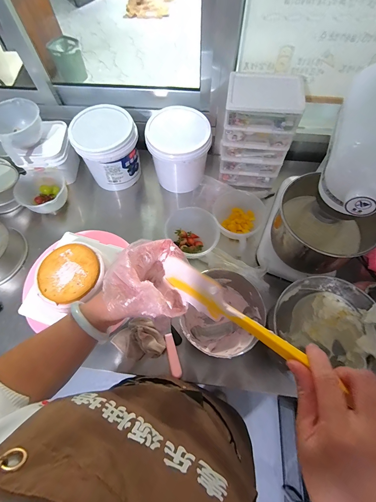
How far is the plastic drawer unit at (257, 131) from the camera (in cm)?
78.4
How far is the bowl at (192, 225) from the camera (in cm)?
75.7
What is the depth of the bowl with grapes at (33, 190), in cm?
82.7
